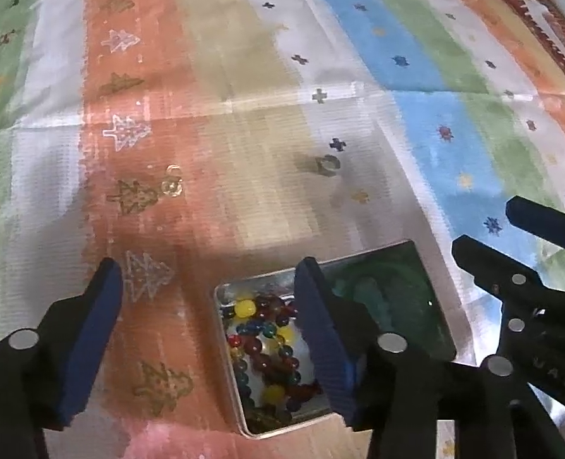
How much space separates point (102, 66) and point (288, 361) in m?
0.326

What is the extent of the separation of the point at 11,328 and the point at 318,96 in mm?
340

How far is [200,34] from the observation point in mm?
384

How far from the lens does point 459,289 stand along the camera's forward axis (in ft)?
1.019

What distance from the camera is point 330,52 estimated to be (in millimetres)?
411

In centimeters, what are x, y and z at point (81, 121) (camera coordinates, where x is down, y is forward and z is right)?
(-9.4, 30.2, -17.7)

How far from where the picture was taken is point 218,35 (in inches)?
15.26

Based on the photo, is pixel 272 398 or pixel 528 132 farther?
pixel 528 132

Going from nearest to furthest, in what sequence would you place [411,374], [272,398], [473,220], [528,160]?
[411,374], [272,398], [473,220], [528,160]

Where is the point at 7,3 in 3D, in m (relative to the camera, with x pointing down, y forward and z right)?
(-0.287, 0.344, -0.347)

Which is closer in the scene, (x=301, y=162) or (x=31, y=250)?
(x=31, y=250)

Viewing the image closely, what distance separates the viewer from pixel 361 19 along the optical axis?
46.1cm

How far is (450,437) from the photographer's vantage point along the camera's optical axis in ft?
0.822

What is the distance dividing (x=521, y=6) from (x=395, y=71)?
1.887 ft

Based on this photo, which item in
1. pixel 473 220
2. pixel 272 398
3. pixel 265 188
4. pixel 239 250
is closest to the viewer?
pixel 272 398

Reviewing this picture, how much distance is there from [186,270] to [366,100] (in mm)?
249

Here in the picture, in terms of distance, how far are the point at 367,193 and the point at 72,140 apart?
0.263 m

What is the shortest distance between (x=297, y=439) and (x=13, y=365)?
221 mm

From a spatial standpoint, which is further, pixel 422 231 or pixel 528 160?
pixel 528 160

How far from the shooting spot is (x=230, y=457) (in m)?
0.225

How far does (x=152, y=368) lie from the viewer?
0.767ft

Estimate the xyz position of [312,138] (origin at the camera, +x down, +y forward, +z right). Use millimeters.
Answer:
(-83, 354, 29)

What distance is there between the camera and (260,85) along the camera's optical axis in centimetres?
36.5
